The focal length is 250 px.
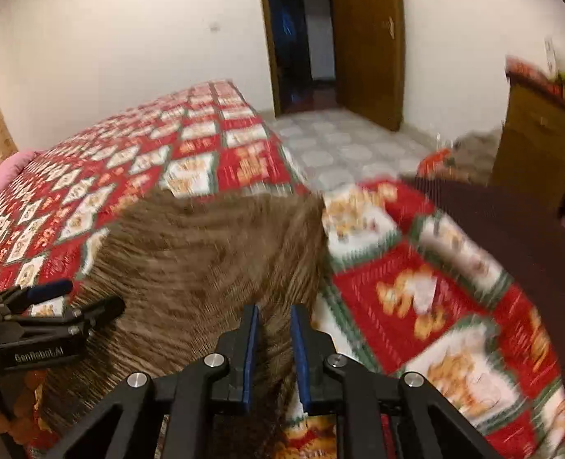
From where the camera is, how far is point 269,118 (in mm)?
2274

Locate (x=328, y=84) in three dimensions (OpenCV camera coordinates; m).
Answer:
(0.756, -2.376, 3.594)

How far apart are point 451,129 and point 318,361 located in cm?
186.8

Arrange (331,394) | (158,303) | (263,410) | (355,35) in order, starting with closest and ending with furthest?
1. (331,394)
2. (263,410)
3. (158,303)
4. (355,35)

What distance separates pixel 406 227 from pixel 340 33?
2699mm

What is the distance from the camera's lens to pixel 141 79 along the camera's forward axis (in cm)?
164.0

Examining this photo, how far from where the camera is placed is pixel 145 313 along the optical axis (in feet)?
0.48

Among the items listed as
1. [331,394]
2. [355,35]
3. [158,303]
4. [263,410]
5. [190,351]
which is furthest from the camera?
[355,35]

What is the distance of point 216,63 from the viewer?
180.6cm

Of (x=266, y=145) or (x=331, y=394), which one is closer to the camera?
(x=331, y=394)

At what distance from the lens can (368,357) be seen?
129mm

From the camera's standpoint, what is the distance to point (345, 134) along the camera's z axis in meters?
1.91

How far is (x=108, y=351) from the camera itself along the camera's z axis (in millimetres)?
125

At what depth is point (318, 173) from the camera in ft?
4.77

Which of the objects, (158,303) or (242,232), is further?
(242,232)

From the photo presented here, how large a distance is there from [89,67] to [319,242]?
2.47 meters

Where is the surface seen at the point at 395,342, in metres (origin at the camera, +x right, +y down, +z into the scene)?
(0.071, 0.068, 0.133)

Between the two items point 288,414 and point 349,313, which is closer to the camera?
point 288,414

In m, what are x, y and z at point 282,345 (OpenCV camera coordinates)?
(0.000, 0.060, 0.122)

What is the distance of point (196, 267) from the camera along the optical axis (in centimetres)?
16.8

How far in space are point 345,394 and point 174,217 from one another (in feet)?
0.65

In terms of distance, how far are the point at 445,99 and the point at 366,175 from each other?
867 millimetres

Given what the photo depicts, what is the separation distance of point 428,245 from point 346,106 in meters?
2.71
